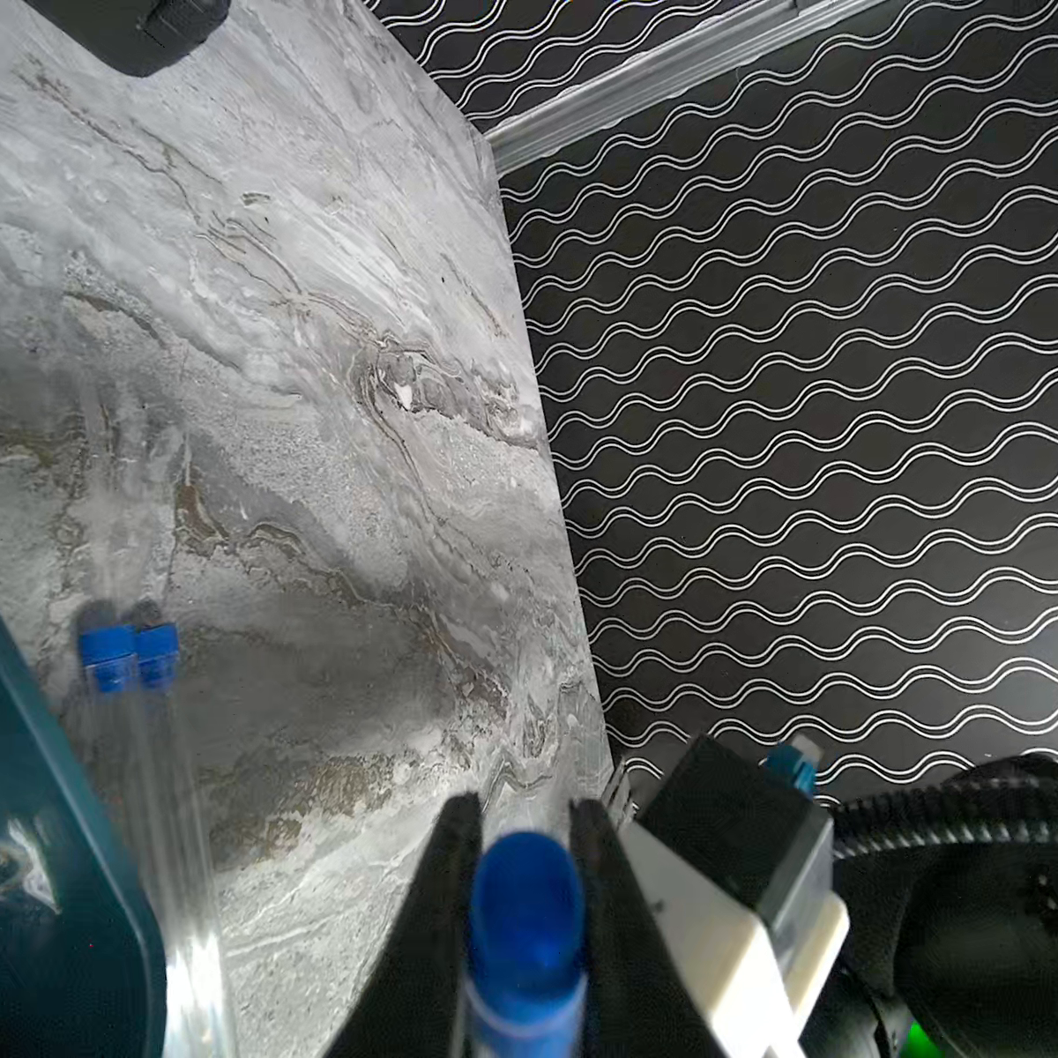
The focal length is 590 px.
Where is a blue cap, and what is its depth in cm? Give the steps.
Pixel: (530, 901)
Edges: (469, 930), (583, 930)
Size in pixels = 583 - 469 = 114 px
True size ~ 1.3 cm
Depth = focal length * true size / size in pixels = 590 * 1.3 / 114 = 6.7 cm
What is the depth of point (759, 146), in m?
0.649
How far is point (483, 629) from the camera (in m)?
0.469
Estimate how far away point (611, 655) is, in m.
0.732
